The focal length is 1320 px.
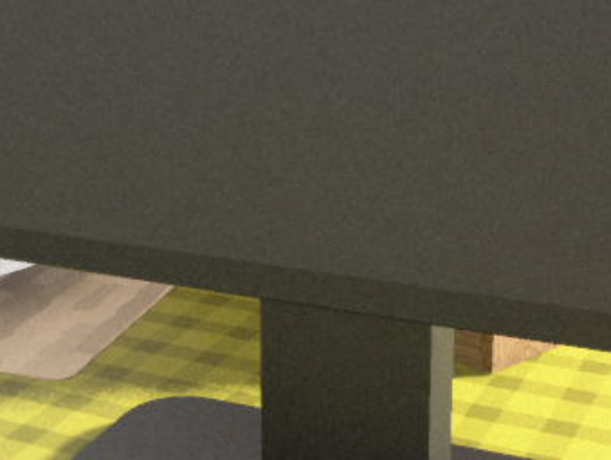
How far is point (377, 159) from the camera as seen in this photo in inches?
14.58

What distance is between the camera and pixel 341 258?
15.12 inches

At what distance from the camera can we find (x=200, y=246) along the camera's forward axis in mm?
401

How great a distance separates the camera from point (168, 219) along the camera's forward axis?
0.402m

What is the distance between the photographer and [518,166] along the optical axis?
35.6cm

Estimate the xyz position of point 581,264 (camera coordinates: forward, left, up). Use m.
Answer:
(0.357, -0.074, -0.009)

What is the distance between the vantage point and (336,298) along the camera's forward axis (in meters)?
0.389

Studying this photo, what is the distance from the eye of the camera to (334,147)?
1.228ft

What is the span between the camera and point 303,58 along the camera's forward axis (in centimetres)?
37.0

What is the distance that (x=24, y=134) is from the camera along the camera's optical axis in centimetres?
41.3
